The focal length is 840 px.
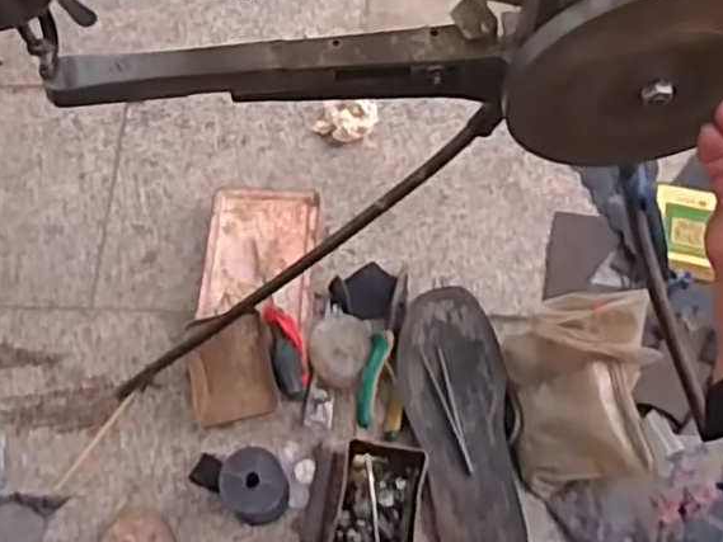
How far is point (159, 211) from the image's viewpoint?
3.329 feet

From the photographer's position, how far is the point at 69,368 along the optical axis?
37.15 inches

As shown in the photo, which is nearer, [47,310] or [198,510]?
[198,510]

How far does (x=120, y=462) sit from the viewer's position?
900 millimetres

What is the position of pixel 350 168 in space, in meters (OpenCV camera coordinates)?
(-0.015, -0.129, 1.021)

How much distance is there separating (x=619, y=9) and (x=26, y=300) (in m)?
0.79

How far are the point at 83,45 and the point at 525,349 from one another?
0.71 metres

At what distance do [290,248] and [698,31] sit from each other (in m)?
0.57

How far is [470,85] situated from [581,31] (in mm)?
83

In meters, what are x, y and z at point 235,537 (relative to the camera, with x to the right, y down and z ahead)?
(-0.127, 0.264, 0.862)

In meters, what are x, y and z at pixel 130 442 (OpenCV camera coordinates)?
(-0.247, 0.180, 0.907)

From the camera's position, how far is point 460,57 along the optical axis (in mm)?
492

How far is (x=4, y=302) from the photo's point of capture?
982 millimetres

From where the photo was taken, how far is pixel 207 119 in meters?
1.06

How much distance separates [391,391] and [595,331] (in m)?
0.22

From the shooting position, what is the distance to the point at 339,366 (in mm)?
887

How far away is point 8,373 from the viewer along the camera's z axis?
94.6 centimetres

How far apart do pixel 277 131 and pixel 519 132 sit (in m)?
0.58

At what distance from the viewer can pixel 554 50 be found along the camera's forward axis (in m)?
0.45
